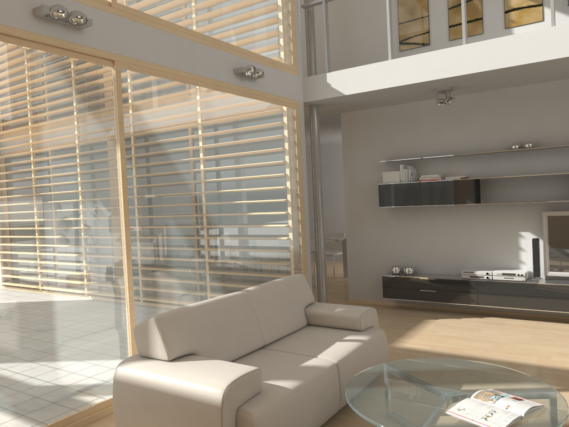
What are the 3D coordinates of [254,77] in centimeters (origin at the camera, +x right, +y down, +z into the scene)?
(-31, -141, 512)

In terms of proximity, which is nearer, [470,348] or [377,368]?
[377,368]

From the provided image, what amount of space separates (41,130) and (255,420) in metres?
2.31

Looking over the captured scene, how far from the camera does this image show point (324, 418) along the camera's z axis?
3.15 m

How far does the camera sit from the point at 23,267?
125 inches

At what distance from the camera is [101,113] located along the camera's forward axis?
145 inches

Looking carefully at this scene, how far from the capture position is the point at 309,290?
14.4ft

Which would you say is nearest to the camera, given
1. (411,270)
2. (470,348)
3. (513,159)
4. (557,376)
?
(557,376)

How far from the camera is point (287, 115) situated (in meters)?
5.77

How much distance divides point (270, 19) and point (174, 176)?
2.38 meters

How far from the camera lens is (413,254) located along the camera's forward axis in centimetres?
653

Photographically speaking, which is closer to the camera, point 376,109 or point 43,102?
point 43,102

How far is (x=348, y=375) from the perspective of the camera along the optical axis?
3.44 metres

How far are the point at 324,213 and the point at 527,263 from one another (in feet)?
20.1

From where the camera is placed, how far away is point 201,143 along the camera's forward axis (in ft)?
14.9

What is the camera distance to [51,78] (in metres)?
3.36

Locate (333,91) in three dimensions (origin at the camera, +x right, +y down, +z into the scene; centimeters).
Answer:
(58, -145, 584)

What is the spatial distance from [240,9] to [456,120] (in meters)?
2.95

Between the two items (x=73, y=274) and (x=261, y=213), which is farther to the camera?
(x=261, y=213)

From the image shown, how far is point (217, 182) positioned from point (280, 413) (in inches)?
98.3

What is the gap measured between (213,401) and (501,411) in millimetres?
1488

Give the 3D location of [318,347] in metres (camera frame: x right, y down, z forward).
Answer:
(0.25, 0.99, 3.63)

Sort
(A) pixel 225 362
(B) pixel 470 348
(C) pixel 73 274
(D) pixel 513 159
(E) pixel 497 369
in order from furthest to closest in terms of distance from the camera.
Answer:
1. (D) pixel 513 159
2. (B) pixel 470 348
3. (C) pixel 73 274
4. (E) pixel 497 369
5. (A) pixel 225 362
